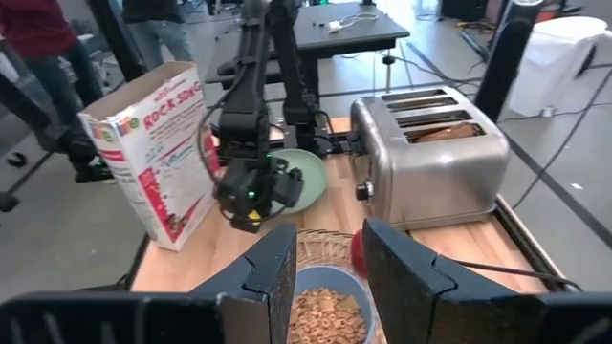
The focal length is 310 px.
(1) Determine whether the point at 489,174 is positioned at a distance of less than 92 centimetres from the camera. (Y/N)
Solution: Y
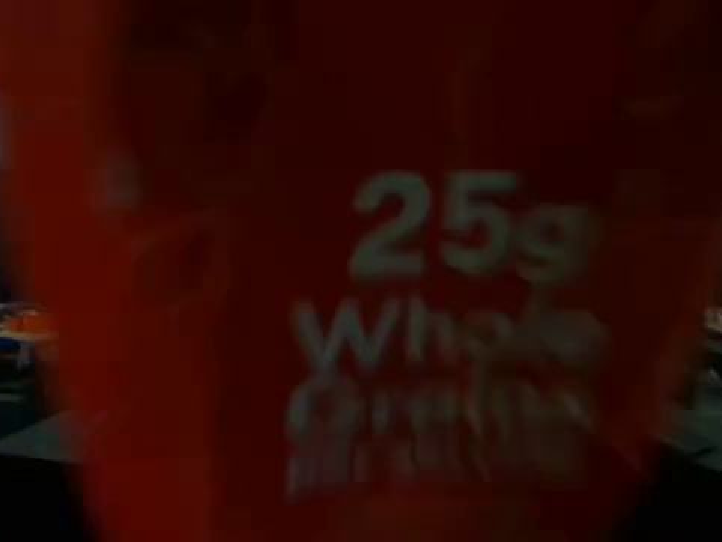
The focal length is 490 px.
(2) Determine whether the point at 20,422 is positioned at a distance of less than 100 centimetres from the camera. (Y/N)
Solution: N
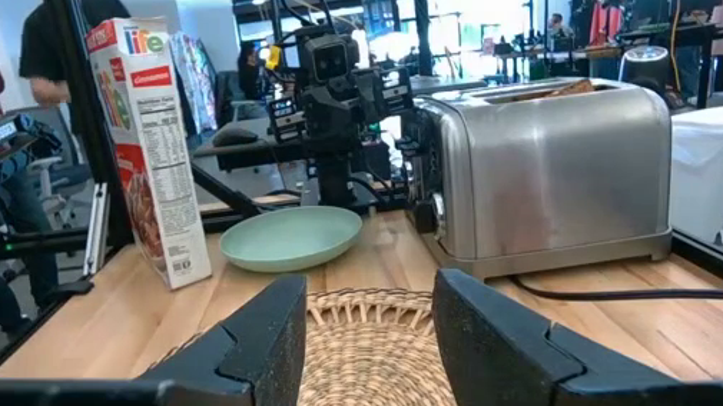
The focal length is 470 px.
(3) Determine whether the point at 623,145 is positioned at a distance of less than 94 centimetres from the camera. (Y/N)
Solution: Y
